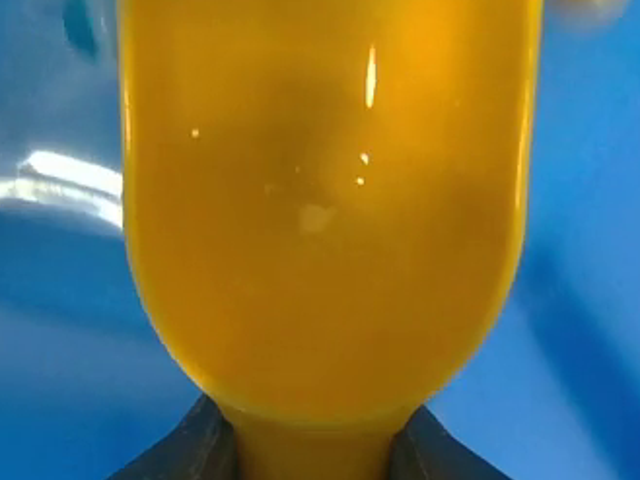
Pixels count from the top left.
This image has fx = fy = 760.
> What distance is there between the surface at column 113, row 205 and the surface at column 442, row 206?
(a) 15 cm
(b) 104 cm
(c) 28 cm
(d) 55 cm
(a)
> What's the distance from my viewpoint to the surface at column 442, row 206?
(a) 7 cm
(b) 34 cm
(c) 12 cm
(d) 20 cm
(c)
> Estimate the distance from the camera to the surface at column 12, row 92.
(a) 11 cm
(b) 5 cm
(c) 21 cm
(c)
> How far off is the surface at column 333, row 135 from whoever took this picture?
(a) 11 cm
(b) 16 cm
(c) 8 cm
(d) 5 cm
(a)
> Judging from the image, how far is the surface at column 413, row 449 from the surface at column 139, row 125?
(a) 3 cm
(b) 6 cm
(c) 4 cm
(b)
